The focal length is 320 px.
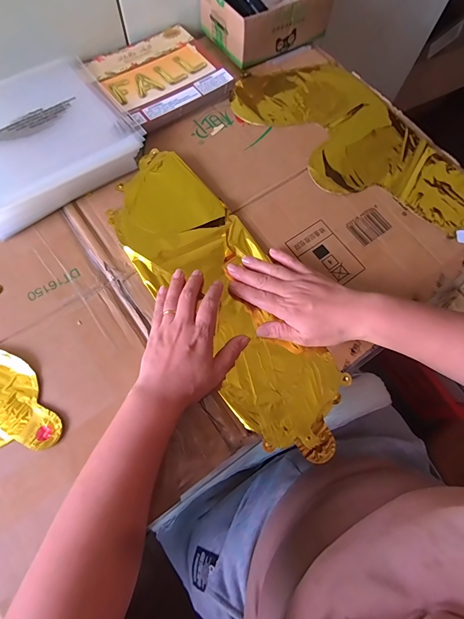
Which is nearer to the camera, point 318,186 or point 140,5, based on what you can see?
point 318,186

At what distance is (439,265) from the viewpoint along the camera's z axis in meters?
0.433

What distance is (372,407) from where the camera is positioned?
0.554 meters

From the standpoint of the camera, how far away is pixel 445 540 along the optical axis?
0.706ft

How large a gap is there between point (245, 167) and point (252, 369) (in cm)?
28.9

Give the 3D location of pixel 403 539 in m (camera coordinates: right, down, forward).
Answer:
(0.119, 0.159, 0.223)

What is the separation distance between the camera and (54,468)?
32.1 centimetres

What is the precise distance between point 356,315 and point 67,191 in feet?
1.280

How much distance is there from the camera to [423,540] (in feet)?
0.717

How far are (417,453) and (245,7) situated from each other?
739 millimetres

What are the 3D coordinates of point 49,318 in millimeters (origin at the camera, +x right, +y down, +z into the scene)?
(-213, 11, 377)

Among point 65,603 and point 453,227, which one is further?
point 453,227

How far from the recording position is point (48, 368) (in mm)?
358

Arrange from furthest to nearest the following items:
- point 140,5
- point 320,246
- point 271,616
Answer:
1. point 140,5
2. point 320,246
3. point 271,616

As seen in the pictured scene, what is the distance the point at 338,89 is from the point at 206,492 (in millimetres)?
686

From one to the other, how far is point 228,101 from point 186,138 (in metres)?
0.102

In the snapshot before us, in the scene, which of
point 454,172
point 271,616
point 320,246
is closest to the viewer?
point 271,616

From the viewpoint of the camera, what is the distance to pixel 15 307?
1.249 ft

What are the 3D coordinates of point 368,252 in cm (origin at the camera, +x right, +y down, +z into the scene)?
(18.3, -7.6, 43.1)

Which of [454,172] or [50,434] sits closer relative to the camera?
[50,434]

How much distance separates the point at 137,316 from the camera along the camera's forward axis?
38.5 centimetres

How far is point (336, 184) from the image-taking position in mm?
457

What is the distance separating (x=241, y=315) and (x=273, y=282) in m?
0.056
